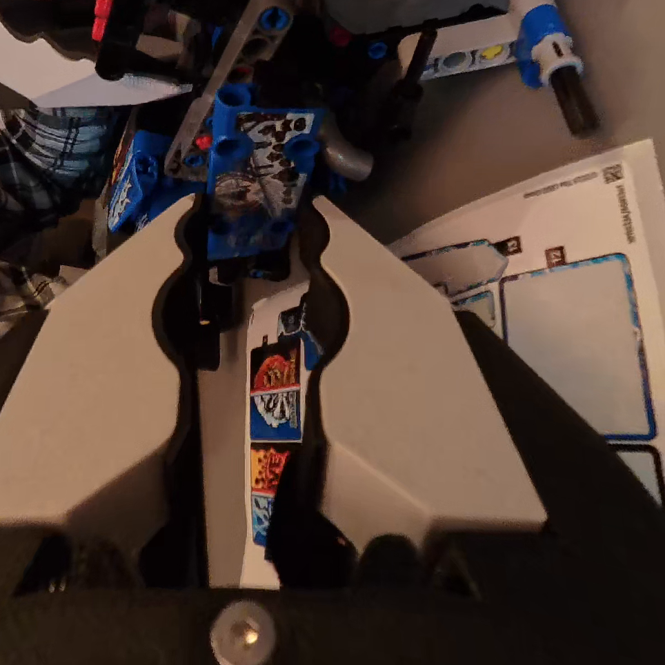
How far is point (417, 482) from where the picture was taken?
0.072m

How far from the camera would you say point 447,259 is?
0.463 ft

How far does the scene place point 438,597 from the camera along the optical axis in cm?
5.9

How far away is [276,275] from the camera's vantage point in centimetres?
16.2

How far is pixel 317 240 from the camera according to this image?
0.117m

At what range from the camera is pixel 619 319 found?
10.9 centimetres

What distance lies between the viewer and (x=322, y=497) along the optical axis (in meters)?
0.083

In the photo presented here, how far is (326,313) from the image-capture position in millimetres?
104

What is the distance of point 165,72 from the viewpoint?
0.428ft

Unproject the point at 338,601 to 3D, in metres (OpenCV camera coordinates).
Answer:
(0.000, 0.024, 0.057)
